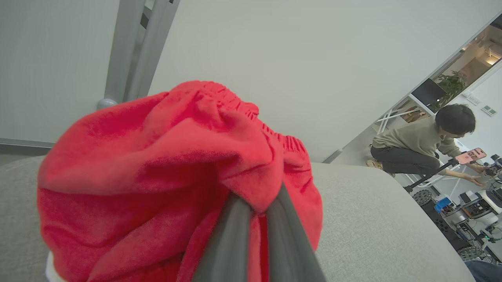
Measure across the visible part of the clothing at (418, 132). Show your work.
True size ~ 26.2 cm
Opposite edges: (416, 151), (421, 119)
Size in pixels = sqrt((421 - 416)**2 + (151 - 119)**2) = 32 px
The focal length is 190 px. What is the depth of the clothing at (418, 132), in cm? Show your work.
Depth = focal length * true size / size in pixels = 190 * 26.2 / 32 = 155.6 cm
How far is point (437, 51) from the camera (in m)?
0.66
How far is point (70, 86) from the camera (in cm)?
36.0
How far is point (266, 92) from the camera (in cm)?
54.4
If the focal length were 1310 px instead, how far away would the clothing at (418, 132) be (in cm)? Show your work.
Depth = focal length * true size / size in pixels = 1310 * 26.2 / 32 = 1072.6 cm
